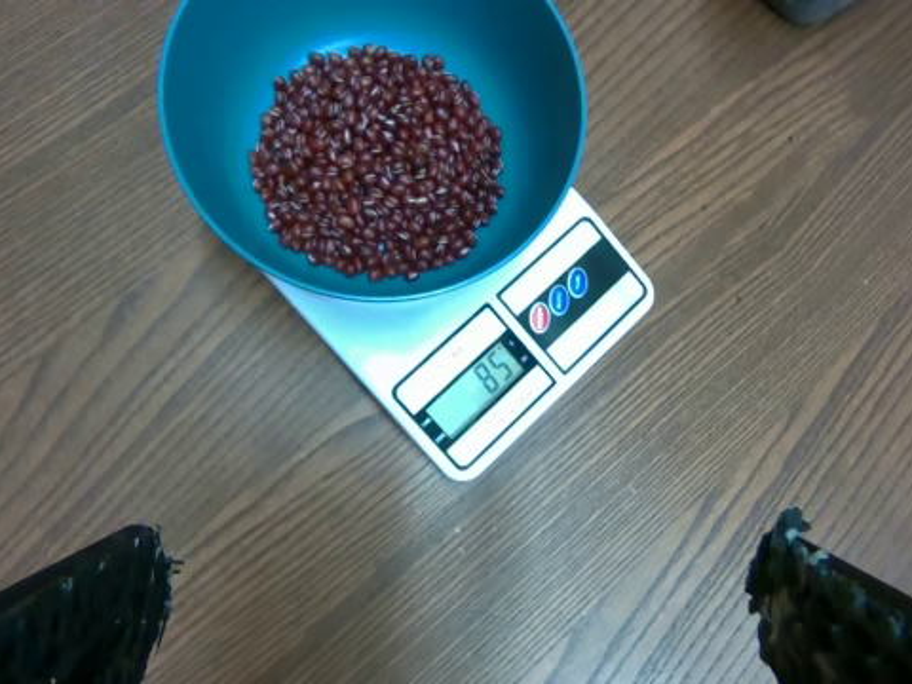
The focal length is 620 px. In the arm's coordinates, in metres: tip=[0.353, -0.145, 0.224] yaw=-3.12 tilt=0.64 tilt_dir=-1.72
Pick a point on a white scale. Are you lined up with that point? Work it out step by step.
White scale: pixel (470, 358)
Going straight down, the gripper lands at: (412, 484)
Offset right in the picture ≈ 0.027 m
Offset up in the picture ≈ 0.064 m
Picture right, in the arm's axes = (cos(yaw), sin(yaw)) = (cos(-3.12), sin(-3.12)) = (-1.000, -0.022)
Picture up, in the arm's axes = (-sin(yaw), cos(yaw)) = (0.022, -1.000)
Move = offset right · picture right + offset up · picture up = 0.027 · (-1.000, -0.022) + 0.064 · (0.022, -1.000) = (-0.026, -0.065) m
Target = tip + move = (0.353, -0.145) + (-0.026, -0.065) = (0.327, -0.210) m
Distance to move = √((-0.026)² + (-0.065)²) = 0.070 m
Lined up (within 0.02 m)? 0.070 ≥ 0.02, so no
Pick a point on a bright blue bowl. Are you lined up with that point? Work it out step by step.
Bright blue bowl: pixel (242, 40)
Going straight down, the gripper lands at: (412, 484)
Offset right in the picture ≈ -0.082 m
Offset up in the picture ≈ 0.194 m
Picture right, in the arm's axes = (cos(yaw), sin(yaw)) = (cos(-3.12), sin(-3.12)) = (-1.000, -0.022)
Picture up, in the arm's axes = (-sin(yaw), cos(yaw)) = (0.022, -1.000)
Move = offset right · picture right + offset up · picture up = -0.082 · (-1.000, -0.022) + 0.194 · (0.022, -1.000) = (0.086, -0.192) m
Target = tip + move = (0.353, -0.145) + (0.086, -0.192) = (0.439, -0.337) m
Distance to move = √(0.086² + (-0.192)²) = 0.210 m
Lined up (within 0.02 m)? 0.210 ≥ 0.02, so no
